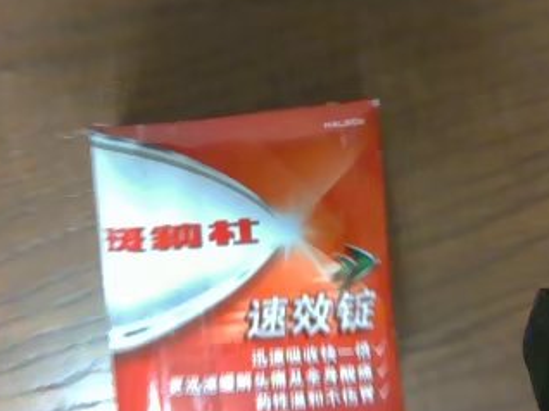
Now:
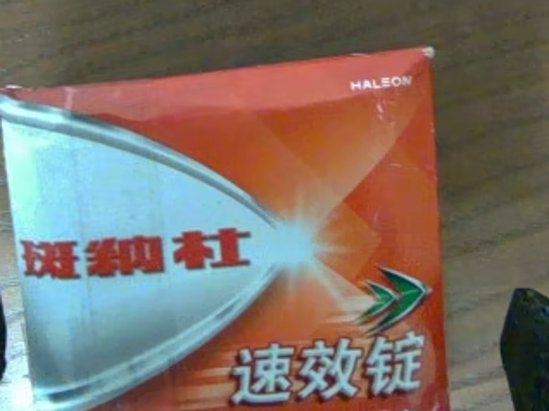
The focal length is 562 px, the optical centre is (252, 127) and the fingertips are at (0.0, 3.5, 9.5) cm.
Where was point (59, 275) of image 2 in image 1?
[132, 250]
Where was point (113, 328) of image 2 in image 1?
[167, 286]
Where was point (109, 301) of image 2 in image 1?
[165, 267]
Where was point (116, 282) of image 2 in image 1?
[170, 254]
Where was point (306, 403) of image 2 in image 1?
[296, 337]
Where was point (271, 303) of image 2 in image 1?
[273, 268]
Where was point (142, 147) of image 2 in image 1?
[189, 165]
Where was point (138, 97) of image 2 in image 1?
[188, 132]
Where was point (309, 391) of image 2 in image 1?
[298, 328]
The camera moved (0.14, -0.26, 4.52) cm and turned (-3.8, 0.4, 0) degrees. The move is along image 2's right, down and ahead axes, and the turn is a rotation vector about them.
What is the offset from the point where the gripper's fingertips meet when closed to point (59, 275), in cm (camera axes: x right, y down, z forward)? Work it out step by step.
In image 1: (132, 250)
Lens distortion: small
Without the rotation = (132, 250) rotated by (3.8, -0.4, 0) degrees = (129, 212)
Parallax in x = 129 - 59 = 70 px
Pixels from centre = 129 - 252 = -123 px
Depth = (focal length × move right - pixels from centre × move ahead) / parallax = (562 × 0.14 - (-123) × 4.52) / 70 = (78.68 - (-555.96)) / 70 = 634.64 / 70 = 9.1 cm
Right of the camera = (x - centre x) × depth / focal length = (59 - 252) × 9.1 / 562 = -3.1 cm
Down from the camera = (y - centre y) × depth / focal length = (275 - 127) × 9.1 / 562 = 2.4 cm
From the fingertips = (right, down, depth) - fingertips = (-3.1, 2.4, 9.1) - (0.0, 3.5, 9.5) = (-3.1, -1.1, -0.4) cm
If I closed now, would that point be between the fingertips? maybe
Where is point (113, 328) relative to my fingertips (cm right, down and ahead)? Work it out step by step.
In image 1: (167, 286)
Lens distortion: small
Without the rotation = (167, 286) rotated by (3.8, -0.4, 0) degrees = (164, 247)
Parallax in y = 247 - 328 = -81 px
Pixels from centre = 247 - 127 = 120 px
Depth = (focal length × move down - pixels from centre × move ahead) / parallax = (562 × (-0.26) - 120 × 4.52) / (-81) = (-146.12 - 542.4) / (-81) = -688.52 / (-81) = 8.5 cm
Right of the camera = (x - centre x) × depth / focal length = (113 - 252) × 8.5 / 562 = -2.1 cm
Down from the camera = (y - centre y) × depth / focal length = (328 - 127) × 8.5 / 562 = 3.0 cm
From the fingertips = (right, down, depth) - fingertips = (-2.1, 3.0, 8.5) - (0.0, 3.5, 9.5) = (-2.1, -0.5, -1.0) cm
If I closed now, would that point be between the fingertips? maybe
